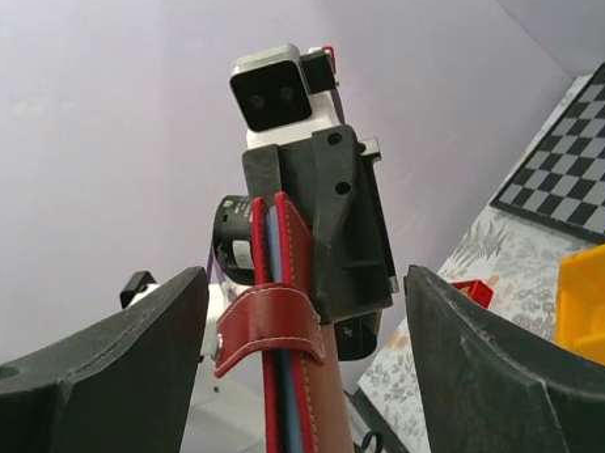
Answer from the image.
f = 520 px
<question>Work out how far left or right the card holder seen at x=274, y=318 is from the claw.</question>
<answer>1.0 centimetres left.</answer>
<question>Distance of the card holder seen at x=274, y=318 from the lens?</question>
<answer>16.6 centimetres.</answer>
